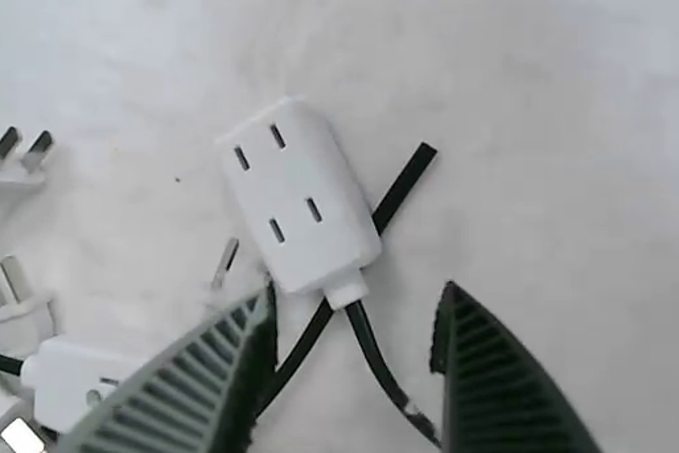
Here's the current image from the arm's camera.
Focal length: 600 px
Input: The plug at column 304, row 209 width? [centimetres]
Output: I'd put it at 3.3 centimetres.
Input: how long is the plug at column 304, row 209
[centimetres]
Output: Around 5.7 centimetres long.
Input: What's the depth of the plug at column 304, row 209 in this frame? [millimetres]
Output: Maybe 165 millimetres.
